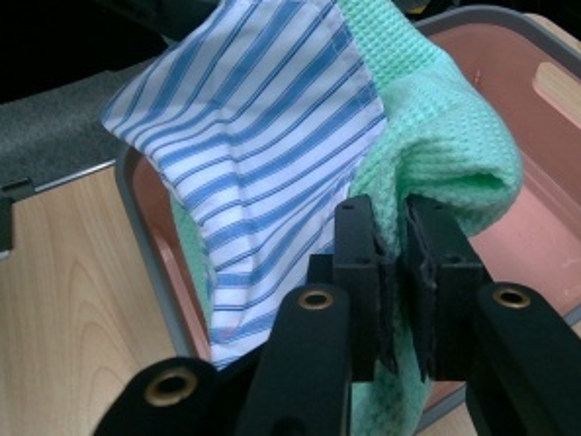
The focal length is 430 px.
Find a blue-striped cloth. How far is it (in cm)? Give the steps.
Position in the image: (249, 114)
Opposite edges: (178, 198), (380, 105)
Apparent size = sqrt((380 - 178)^2 + (198 - 105)^2) = 222 px
Actual size ≈ 6.3 cm
Distance = focal length * actual size / apparent size = 430 * 6.3 / 222 = 12.2 cm
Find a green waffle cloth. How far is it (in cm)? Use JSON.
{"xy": [441, 157], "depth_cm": 9.3}
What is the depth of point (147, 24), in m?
0.123
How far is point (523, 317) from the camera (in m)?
0.064
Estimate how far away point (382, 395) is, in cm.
8.6
